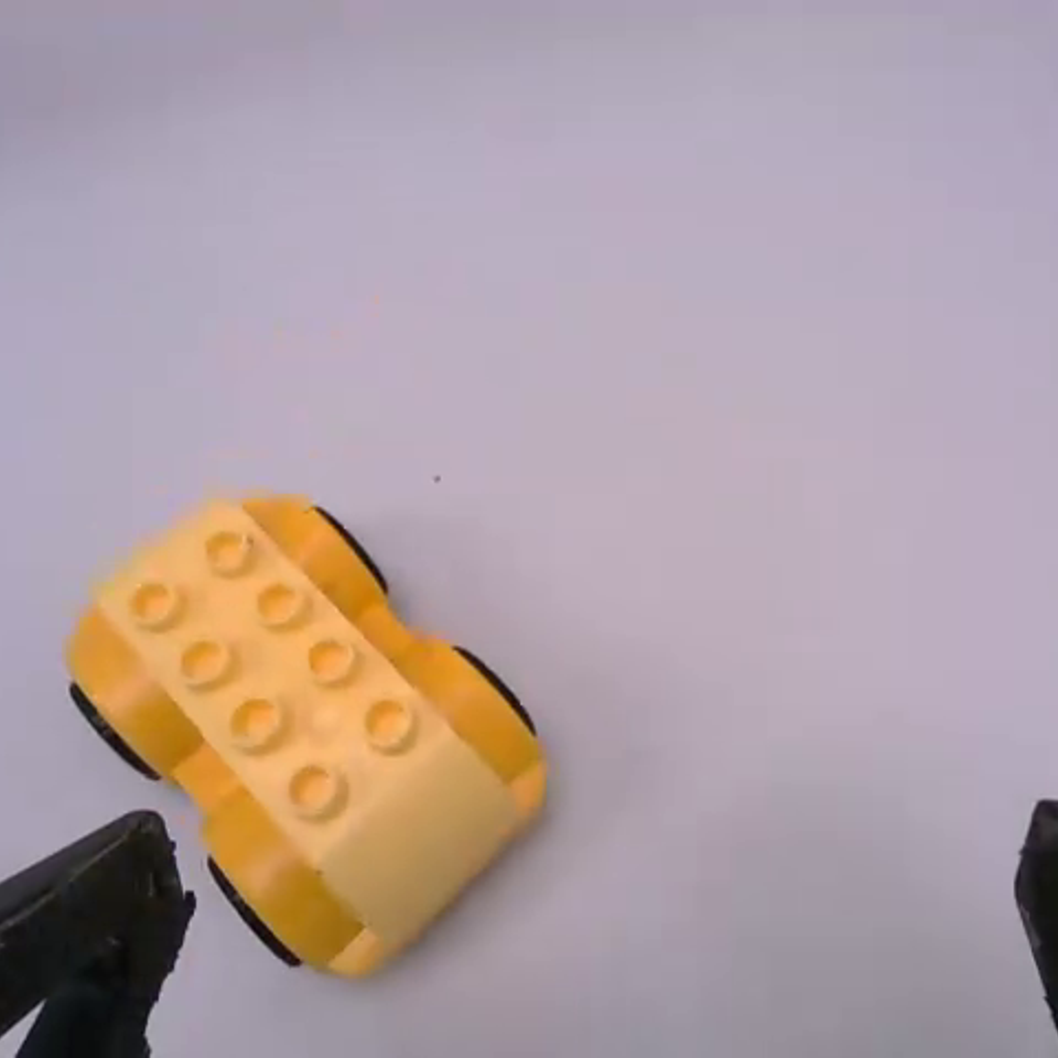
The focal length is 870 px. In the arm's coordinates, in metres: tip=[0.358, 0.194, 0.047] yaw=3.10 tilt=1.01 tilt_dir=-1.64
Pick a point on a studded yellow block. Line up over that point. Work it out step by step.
Studded yellow block: at (358, 765)
Where the gripper would land: (584, 950)
Error right in the image ≈ -0.039 m
Error up in the image ≈ 0.024 m
Image right, in the arm's axes = (cos(yaw), sin(yaw)) = (cos(3.10), sin(3.10)) = (-0.999, 0.042)
Image up, in the arm's axes = (-sin(yaw), cos(yaw)) = (-0.042, -0.999)
Move = error right × image right + error up × image up = -0.039 × (-0.999, 0.042) + 0.024 × (-0.042, -0.999) = (0.038, -0.026) m
Goal = tip + move = (0.358, 0.194) + (0.038, -0.026) = (0.396, 0.168) m
Length of the move = √(0.038² + (-0.026)²) = 0.046 m
Lined up before the move (within 0.02 m)? 0.046 ≥ 0.02, so no
